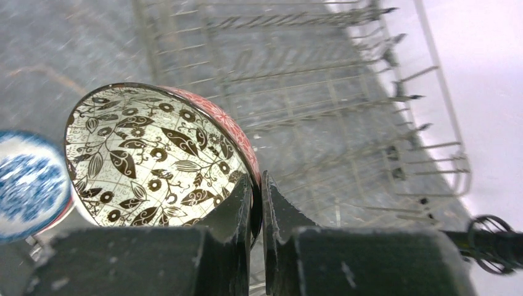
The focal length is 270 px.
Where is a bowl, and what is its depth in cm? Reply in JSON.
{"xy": [35, 187], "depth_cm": 32.4}
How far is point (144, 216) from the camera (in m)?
0.184
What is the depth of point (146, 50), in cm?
45.1
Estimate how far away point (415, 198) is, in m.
0.631
